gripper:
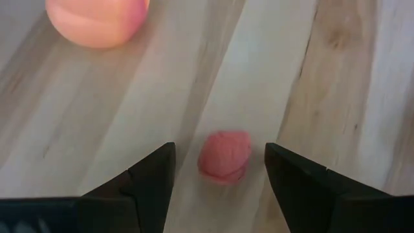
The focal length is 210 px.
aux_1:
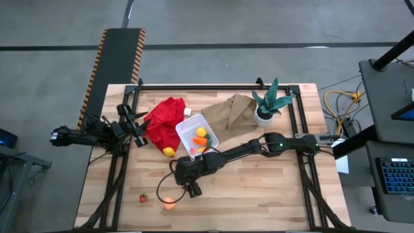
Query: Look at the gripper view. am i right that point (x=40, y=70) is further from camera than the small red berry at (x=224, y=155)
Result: Yes.
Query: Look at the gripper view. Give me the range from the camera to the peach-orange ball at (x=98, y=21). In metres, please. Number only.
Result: 0.104
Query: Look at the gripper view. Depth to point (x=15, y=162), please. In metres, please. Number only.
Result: 0.113
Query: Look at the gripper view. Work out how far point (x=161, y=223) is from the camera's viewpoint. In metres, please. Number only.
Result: 0.081
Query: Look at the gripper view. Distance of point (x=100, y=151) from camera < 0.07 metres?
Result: No.
